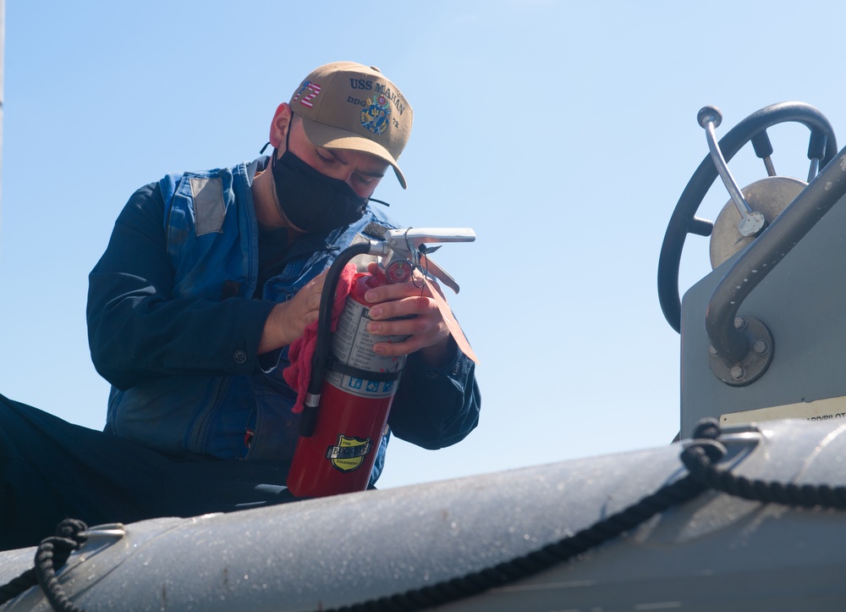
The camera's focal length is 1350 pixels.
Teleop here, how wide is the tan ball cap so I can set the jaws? 20 cm
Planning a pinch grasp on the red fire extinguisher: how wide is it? 12 cm
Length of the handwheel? 37 cm
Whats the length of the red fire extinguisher 38 cm
